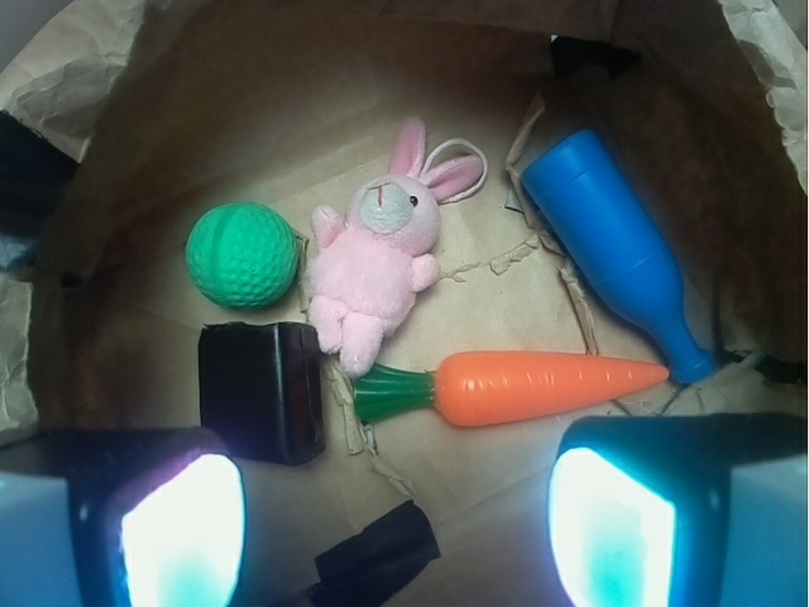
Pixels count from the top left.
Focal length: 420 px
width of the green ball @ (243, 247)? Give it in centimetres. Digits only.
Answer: 4
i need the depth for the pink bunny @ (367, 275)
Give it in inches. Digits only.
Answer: 6
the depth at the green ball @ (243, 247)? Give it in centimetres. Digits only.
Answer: 15
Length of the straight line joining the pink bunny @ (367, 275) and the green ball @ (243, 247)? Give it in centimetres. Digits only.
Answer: 5
